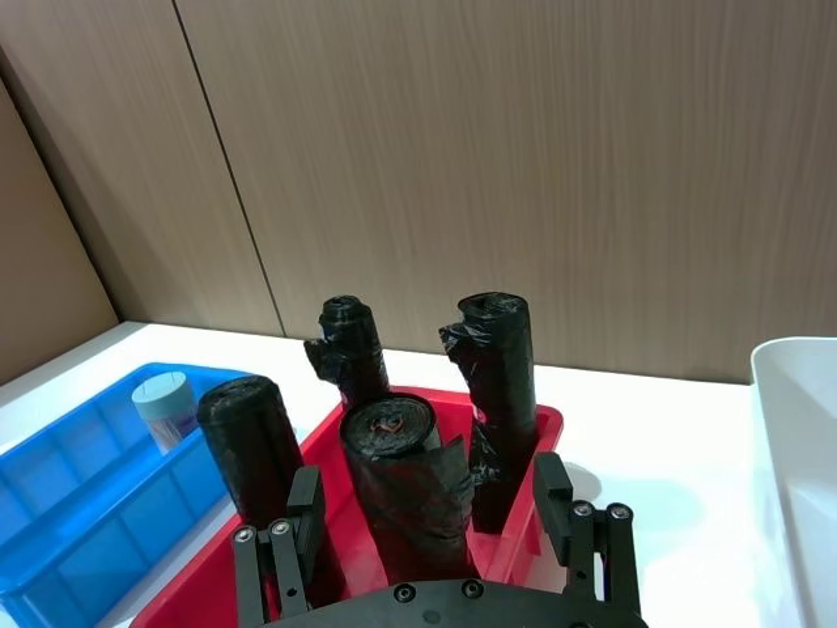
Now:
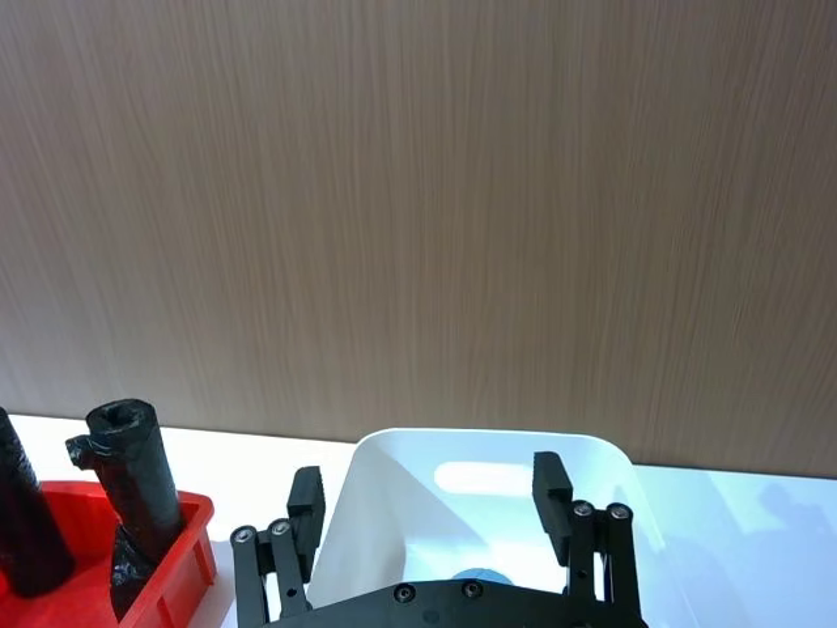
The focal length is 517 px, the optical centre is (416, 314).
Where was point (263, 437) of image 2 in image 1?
[561, 369]
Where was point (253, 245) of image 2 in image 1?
[577, 148]
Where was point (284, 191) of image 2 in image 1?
[624, 77]
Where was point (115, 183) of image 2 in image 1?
[432, 98]
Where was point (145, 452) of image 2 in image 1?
[521, 343]
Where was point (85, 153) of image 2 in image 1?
[406, 71]
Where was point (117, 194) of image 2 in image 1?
[432, 109]
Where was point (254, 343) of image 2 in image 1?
[564, 262]
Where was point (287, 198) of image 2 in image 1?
[626, 85]
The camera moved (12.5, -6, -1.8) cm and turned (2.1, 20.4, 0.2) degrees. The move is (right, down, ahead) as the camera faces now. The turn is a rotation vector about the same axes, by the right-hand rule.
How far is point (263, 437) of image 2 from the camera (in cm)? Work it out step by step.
In image 1: (561, 369)
Lens distortion: small
With the camera's turn undone = (561, 369) rotated by (-2.1, -20.4, -0.2) degrees = (374, 386)
Shift in x = 374 - 263 = 111 px
Pixels from centre = 374 - 416 = -42 px
Depth = (focal length * move right - pixels from centre * move ahead) / shift = (517 * 12.5 - (-42) * (-1.8)) / 111 = (6462.5 - 75.6) / 111 = 6386.9 / 111 = 57.5 cm
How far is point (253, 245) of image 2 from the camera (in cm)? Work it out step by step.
In image 1: (577, 148)
Lens distortion: small
With the camera's turn undone = (577, 148) rotated by (-2.1, -20.4, -0.2) degrees = (387, 175)
Shift in x = 387 - 253 = 134 px
Pixels from centre = 387 - 416 = -29 px
Depth = (focal length * move right - pixels from centre * move ahead) / shift = (517 * 12.5 - (-29) * (-1.8)) / 134 = (6462.5 - 52.2) / 134 = 6410.3 / 134 = 47.8 cm
